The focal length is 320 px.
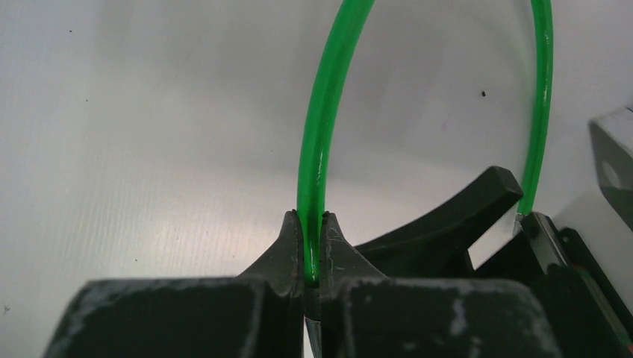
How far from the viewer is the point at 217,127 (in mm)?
231

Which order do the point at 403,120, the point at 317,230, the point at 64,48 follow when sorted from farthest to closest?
1. the point at 403,120
2. the point at 64,48
3. the point at 317,230

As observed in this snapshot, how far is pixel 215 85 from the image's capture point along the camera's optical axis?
223 mm

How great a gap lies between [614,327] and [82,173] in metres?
0.28

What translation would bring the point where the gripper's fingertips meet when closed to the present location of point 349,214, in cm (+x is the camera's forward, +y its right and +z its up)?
(13.2, 2.9, -1.2)

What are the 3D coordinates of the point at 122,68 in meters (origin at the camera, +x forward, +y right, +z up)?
(0.204, -0.126, 0.072)

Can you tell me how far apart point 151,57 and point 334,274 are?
0.658ft

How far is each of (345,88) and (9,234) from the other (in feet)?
0.83

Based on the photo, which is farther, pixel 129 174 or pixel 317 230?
pixel 129 174

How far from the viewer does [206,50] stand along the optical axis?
0.22 m

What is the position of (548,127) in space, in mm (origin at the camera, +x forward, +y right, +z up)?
(324, 235, 53)

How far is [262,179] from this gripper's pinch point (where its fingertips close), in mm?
111

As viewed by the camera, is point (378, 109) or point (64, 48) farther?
point (378, 109)

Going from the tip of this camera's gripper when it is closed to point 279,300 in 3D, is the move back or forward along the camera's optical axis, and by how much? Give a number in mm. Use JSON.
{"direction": "back", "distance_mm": 104}

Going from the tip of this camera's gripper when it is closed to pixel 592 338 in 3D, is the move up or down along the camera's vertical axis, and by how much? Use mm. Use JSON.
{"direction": "down", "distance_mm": 36}

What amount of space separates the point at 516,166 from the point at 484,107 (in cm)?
7.8

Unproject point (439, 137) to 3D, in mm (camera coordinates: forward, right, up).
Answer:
(289, 109, 38)

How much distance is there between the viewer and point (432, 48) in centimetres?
26.4

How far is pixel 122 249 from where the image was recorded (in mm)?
234

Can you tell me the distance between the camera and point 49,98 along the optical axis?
19.7 centimetres

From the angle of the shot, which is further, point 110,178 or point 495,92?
point 495,92

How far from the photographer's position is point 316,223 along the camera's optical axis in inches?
4.97

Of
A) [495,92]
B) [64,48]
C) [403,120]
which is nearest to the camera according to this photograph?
[64,48]

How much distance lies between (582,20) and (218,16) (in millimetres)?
332

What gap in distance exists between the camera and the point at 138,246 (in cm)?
23.6

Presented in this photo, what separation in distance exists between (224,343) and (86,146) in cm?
23.3

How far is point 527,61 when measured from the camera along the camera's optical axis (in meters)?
0.29
